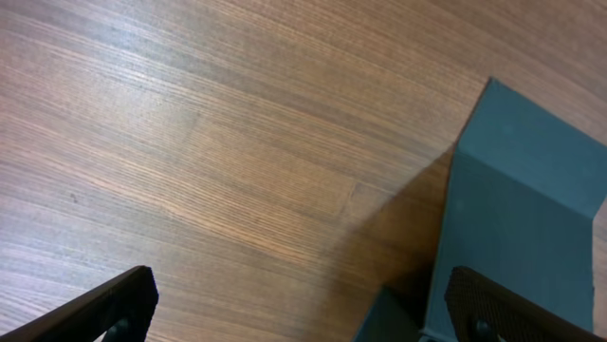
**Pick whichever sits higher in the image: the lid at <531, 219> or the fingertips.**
the lid at <531, 219>

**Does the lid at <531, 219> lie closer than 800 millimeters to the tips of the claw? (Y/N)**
Y

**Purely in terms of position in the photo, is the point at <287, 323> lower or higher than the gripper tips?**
lower

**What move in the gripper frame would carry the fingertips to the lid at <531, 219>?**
243 millimeters to the right, then 117 millimeters down, then 200 millimeters forward

